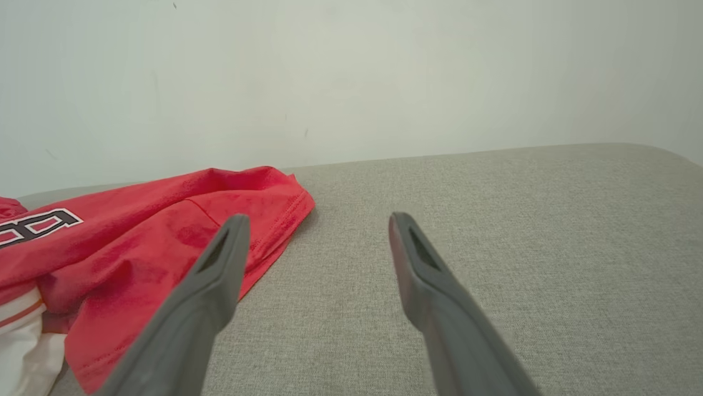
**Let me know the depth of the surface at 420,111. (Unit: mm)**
622 millimeters

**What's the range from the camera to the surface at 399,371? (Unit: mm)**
200 millimeters

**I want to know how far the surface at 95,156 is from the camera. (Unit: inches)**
28.3 inches

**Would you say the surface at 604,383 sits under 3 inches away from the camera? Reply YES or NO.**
NO

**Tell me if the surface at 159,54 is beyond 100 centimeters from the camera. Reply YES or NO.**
NO

